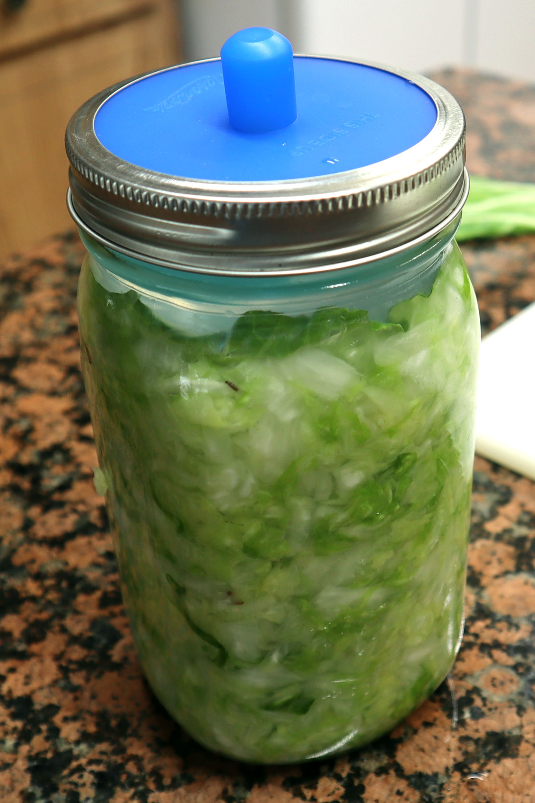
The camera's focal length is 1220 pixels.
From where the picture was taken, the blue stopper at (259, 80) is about 28.1 centimetres away.
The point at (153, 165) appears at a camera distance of 27.7 centimetres.
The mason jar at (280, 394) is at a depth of 28.0 centimetres.
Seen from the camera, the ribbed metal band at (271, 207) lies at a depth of 25.9 centimetres.
